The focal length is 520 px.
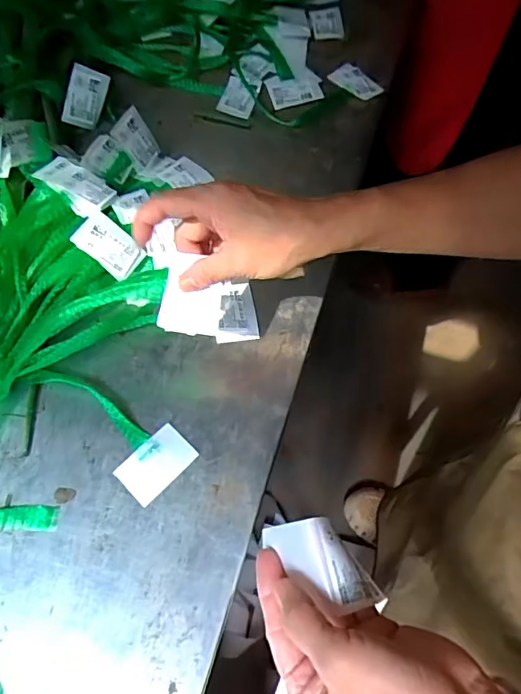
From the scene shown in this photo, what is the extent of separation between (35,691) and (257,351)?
30.7 cm

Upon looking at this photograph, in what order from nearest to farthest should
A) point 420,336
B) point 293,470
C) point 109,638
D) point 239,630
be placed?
point 109,638 → point 239,630 → point 293,470 → point 420,336

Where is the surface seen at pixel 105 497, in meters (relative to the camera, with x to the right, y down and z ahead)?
(-0.127, 0.123, 0.424)

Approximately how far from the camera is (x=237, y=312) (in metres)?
0.489

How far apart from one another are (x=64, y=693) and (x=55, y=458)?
0.171 m

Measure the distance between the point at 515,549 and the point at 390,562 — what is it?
11.74 inches

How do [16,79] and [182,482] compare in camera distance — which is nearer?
[182,482]

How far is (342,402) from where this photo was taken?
4.174 feet

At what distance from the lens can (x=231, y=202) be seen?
33.6cm

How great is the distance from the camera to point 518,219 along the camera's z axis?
335 millimetres

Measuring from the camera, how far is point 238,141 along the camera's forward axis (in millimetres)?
578

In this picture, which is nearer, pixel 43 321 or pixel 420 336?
pixel 43 321

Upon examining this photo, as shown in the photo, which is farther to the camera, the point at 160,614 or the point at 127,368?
the point at 127,368

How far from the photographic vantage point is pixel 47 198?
19.32 inches

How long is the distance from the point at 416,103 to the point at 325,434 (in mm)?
740

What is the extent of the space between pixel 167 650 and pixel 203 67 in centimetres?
60.8

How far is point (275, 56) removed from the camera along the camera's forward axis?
2.059 feet

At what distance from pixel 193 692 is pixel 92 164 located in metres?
0.467

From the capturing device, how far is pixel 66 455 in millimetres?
439

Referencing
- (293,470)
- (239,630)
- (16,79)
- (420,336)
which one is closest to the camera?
(16,79)

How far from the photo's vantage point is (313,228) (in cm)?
33.4

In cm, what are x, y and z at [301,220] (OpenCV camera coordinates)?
(2.7, -8.2, 33.6)

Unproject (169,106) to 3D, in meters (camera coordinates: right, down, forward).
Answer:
(-0.106, -0.279, 0.599)
